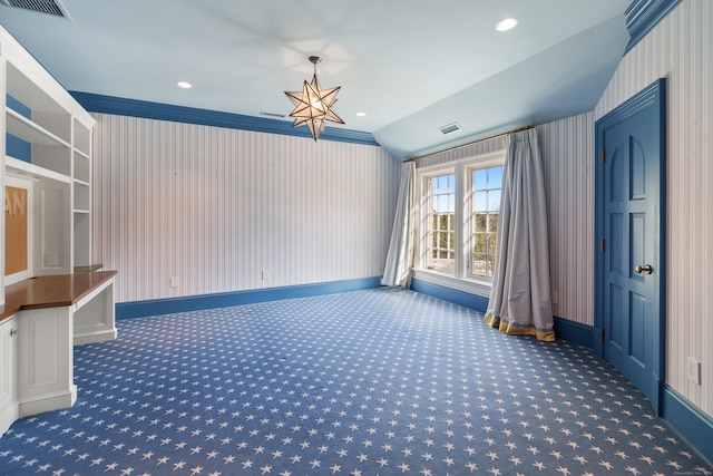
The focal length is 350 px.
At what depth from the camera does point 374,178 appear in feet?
20.6

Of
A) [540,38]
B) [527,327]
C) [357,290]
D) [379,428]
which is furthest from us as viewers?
[357,290]

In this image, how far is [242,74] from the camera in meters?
3.63

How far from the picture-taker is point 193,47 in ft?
10.1

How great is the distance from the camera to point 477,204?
4969mm

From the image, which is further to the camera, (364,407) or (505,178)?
(505,178)

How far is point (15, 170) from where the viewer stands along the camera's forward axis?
8.90 ft

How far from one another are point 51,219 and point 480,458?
4217mm

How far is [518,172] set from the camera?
3961 millimetres

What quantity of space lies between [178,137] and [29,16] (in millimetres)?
2132

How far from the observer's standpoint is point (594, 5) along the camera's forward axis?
241cm

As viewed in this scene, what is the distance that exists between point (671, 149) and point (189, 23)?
3.55 metres

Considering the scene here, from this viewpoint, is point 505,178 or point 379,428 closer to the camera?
point 379,428

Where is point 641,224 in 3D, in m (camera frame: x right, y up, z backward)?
(2.16, 0.10, -2.62)

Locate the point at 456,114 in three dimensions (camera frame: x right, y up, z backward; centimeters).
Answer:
(128, 159, -443)

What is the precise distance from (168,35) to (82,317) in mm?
2894

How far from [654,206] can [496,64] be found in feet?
6.13

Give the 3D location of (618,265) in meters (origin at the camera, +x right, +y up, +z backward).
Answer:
(2.26, -0.24, -2.97)

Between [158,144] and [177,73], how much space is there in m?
1.33

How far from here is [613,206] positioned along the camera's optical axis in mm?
3033

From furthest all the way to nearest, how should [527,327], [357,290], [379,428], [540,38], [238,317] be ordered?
[357,290]
[238,317]
[527,327]
[540,38]
[379,428]

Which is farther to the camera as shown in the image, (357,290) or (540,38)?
(357,290)

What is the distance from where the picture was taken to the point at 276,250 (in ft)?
17.7
